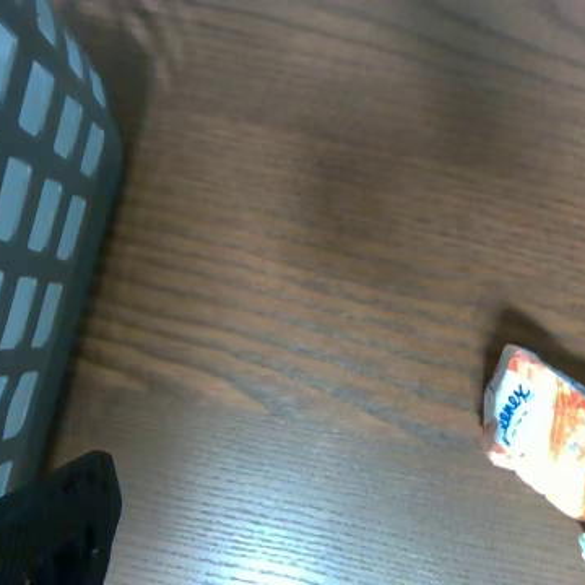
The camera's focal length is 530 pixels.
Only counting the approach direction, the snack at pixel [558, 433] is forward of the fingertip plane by 3.9 in.
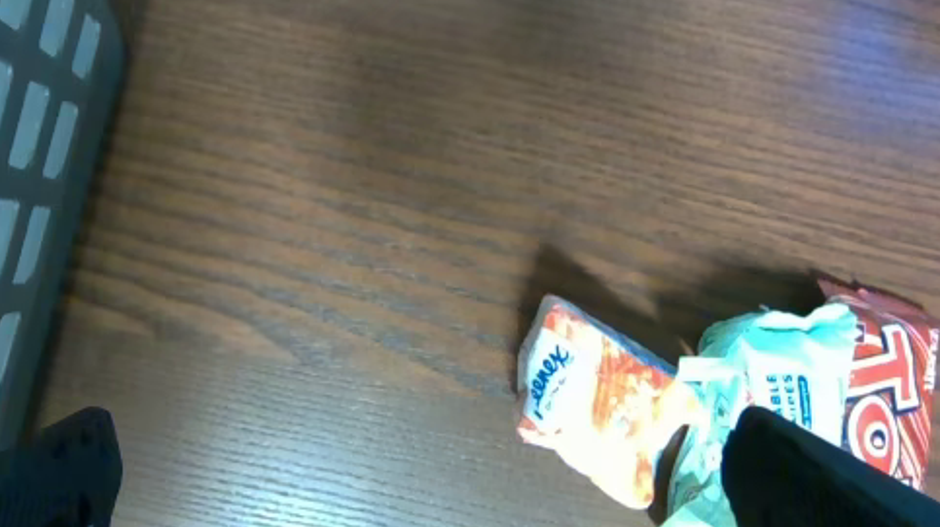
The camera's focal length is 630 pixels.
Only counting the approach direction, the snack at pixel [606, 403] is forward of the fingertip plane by 3.7 in.
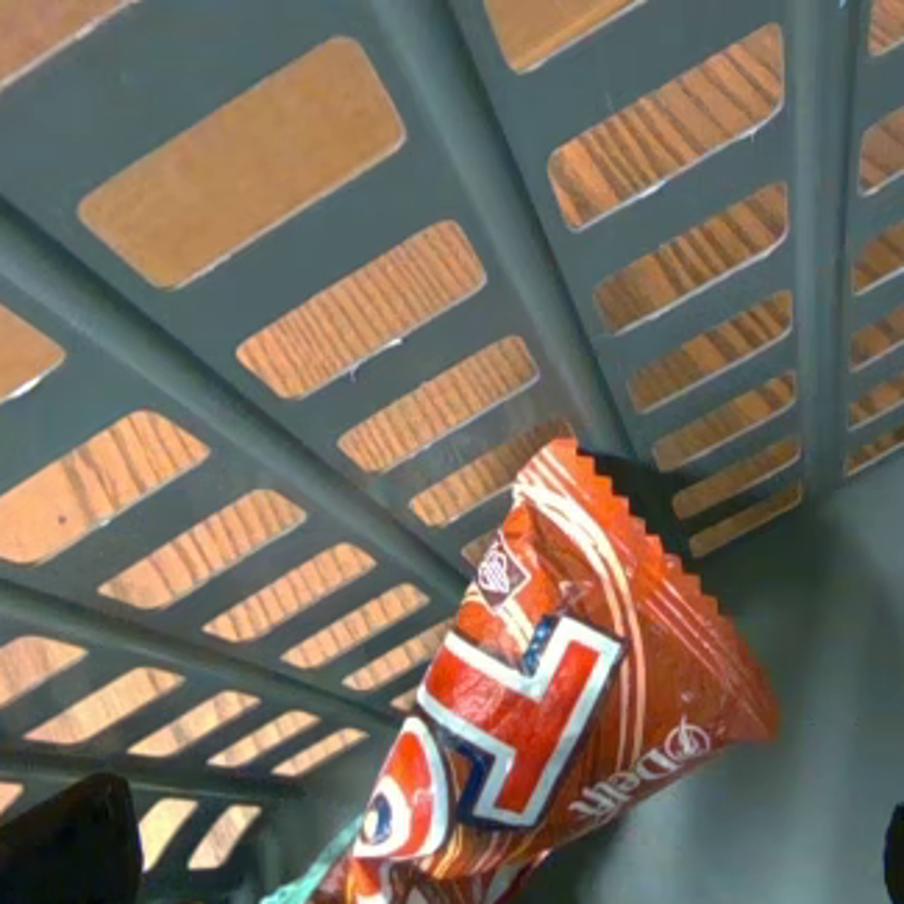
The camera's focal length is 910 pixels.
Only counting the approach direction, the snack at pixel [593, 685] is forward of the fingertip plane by 1.3 in.
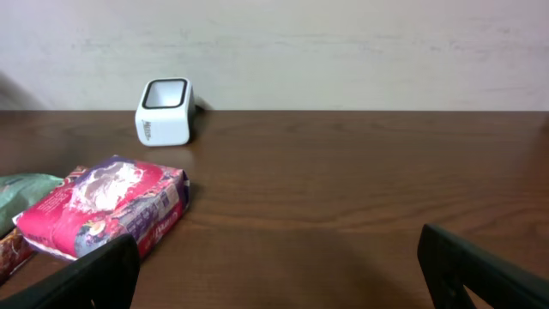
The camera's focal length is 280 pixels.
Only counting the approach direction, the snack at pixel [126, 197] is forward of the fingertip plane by 6.6 in.
